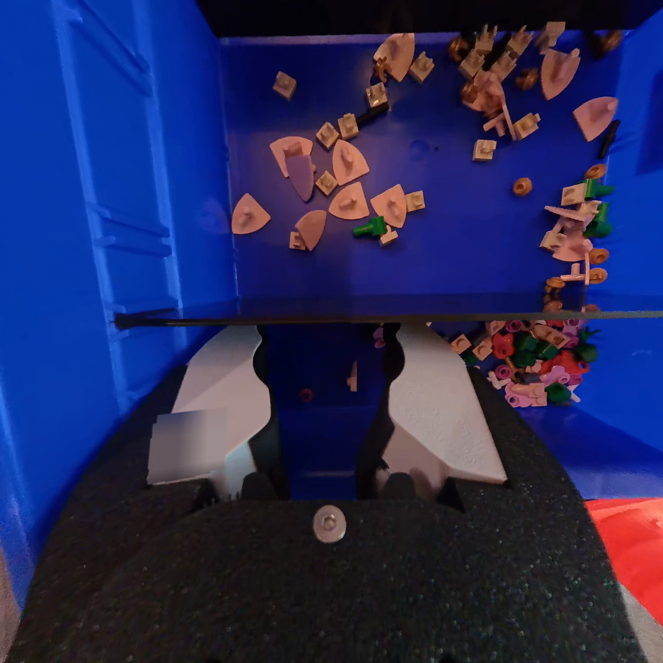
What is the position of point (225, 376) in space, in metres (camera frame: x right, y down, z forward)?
(-0.033, 0.014, 0.086)

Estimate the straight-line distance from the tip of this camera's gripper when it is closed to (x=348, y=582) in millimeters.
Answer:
112

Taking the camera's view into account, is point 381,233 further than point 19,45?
Yes

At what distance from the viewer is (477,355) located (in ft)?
0.48

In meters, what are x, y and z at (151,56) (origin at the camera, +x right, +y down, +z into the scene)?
(-0.054, -0.083, 0.084)

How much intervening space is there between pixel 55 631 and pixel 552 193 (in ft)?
0.68

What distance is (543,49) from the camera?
0.398ft

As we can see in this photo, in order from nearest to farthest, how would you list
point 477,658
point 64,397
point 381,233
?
point 477,658 → point 64,397 → point 381,233

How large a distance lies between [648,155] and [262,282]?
6.96 inches

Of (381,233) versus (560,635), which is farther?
(381,233)

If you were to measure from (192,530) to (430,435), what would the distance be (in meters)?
0.05

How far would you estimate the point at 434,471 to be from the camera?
2.47 inches

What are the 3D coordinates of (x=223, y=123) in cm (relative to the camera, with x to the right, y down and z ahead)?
(-4.9, -9.4, 12.6)

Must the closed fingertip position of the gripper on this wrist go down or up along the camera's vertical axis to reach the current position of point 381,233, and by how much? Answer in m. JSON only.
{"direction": "up", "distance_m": 0.036}

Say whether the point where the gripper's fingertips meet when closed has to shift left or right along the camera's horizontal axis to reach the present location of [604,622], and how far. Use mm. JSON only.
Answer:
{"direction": "right", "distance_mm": 42}

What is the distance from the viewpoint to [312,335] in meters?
0.15

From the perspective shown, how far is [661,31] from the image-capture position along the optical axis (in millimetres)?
110

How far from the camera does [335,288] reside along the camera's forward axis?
0.14m

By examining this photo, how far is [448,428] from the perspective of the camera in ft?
0.23

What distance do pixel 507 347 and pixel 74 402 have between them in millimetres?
170

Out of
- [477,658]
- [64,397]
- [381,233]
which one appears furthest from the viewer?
[381,233]

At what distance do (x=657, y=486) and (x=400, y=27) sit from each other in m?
0.21

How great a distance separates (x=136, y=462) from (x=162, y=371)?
0.104 feet

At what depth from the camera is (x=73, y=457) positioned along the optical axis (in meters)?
0.06

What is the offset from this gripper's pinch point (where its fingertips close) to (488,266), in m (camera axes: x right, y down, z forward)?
(0.080, -0.023, -0.002)

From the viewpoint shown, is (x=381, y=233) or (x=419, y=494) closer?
(x=419, y=494)

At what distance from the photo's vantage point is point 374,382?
0.498ft
